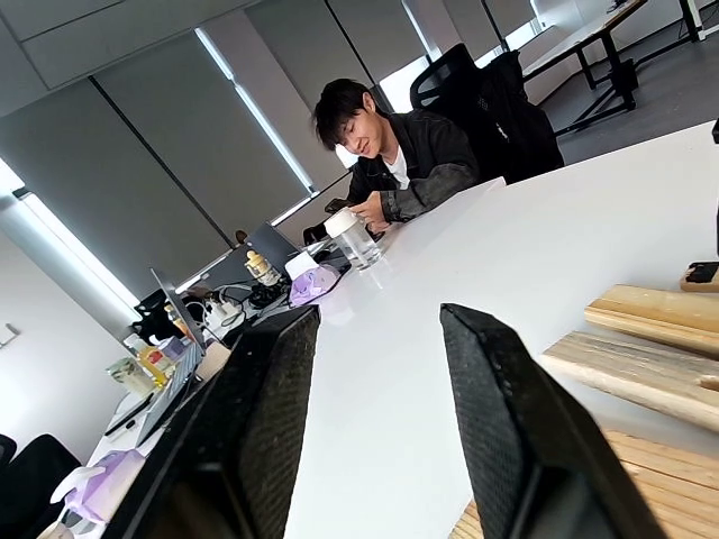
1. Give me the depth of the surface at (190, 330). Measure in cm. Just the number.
84.6
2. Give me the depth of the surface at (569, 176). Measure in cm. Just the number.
56.1
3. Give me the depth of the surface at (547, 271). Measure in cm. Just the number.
38.6
